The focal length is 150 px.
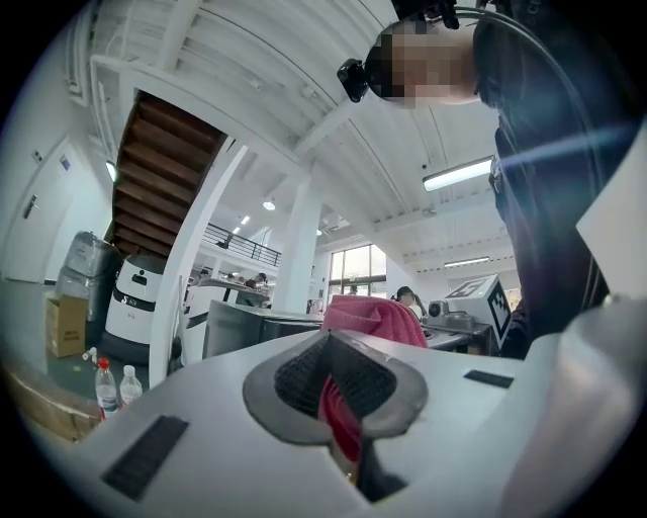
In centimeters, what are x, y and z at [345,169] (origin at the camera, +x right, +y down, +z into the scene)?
(24.3, -109.6, 179.5)

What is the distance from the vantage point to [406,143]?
131.2cm

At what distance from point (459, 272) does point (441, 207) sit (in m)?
3.834

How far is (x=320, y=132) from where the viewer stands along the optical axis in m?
1.192

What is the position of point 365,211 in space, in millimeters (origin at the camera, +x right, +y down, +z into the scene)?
(667, -739, 2506)

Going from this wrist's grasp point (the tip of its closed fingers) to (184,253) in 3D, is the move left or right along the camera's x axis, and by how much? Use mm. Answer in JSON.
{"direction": "left", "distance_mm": 991}

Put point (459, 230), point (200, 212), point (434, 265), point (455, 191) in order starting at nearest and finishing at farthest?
point (200, 212), point (455, 191), point (459, 230), point (434, 265)

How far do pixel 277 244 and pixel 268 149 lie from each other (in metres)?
6.560

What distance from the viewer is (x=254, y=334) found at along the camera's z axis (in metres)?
0.186

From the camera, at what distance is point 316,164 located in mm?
1707

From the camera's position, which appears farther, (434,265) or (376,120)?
(434,265)

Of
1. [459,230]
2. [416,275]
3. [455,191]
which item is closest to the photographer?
[455,191]

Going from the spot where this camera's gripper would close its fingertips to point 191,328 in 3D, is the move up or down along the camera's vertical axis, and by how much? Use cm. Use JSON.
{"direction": "down", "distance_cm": 56.1}

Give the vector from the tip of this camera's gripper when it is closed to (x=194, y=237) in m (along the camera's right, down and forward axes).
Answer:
(-1.089, -0.203, 0.918)

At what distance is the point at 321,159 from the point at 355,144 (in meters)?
0.443

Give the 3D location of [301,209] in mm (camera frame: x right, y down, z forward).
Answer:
(-240, -449, 1465)

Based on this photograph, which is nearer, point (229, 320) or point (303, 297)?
point (229, 320)

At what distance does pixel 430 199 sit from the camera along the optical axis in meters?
2.006

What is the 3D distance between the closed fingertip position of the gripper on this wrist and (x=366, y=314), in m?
0.030

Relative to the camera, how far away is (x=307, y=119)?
1.240 m

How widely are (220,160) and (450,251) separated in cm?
468.5

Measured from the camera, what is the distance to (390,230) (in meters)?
2.584

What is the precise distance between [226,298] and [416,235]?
3.449 m

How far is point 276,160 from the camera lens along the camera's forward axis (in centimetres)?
145.0

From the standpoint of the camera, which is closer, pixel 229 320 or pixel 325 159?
pixel 229 320

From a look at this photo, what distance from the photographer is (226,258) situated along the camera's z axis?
18.515ft

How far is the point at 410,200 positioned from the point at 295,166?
5.739 feet
